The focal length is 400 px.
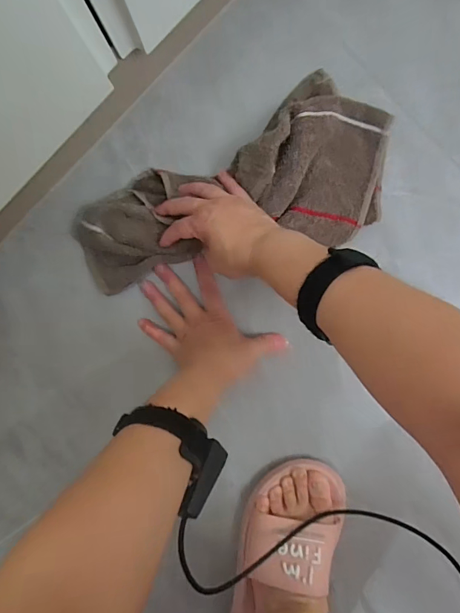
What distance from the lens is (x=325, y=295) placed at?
28.4cm

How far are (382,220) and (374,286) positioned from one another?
0.244 m

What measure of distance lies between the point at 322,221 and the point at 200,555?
427mm

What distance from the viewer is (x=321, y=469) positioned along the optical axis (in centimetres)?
46.5

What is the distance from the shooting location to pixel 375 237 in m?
0.472

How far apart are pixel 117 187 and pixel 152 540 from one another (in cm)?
37.0

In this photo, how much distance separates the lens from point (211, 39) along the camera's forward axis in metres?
0.449

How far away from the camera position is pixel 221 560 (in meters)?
0.491

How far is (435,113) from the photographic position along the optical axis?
0.459 metres

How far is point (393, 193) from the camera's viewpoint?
46.5 cm

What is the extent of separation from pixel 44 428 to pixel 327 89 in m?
0.530

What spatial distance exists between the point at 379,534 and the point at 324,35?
0.765 m

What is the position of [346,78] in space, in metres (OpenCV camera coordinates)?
(0.135, -0.265, 0.460)

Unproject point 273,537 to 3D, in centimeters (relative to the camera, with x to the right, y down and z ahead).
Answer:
(4.9, 26.4, 45.1)

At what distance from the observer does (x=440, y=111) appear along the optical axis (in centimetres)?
45.8

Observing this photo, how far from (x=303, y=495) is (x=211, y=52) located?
0.519 meters

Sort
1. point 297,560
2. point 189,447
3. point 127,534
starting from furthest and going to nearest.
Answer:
point 297,560 → point 189,447 → point 127,534

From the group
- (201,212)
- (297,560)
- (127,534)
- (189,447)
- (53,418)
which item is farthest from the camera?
(53,418)

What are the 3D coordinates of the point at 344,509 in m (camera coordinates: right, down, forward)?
(0.133, 0.238, 0.463)

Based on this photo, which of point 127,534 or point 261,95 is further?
point 261,95

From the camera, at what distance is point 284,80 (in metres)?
0.463

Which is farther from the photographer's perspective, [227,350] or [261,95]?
[261,95]

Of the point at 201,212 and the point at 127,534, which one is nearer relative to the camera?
the point at 127,534
